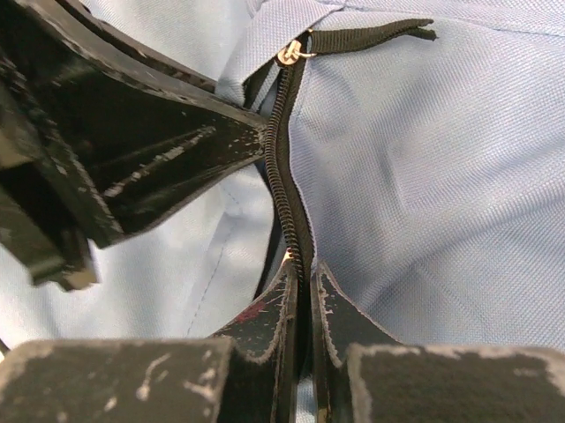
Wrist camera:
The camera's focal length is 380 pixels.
viewer distance to pixel 39,331: 9.9 inches
estimated depth of pixel 440,122: 5.5 inches
pixel 339,159 camera distance: 6.2 inches
depth to pixel 321,332: 3.1 inches
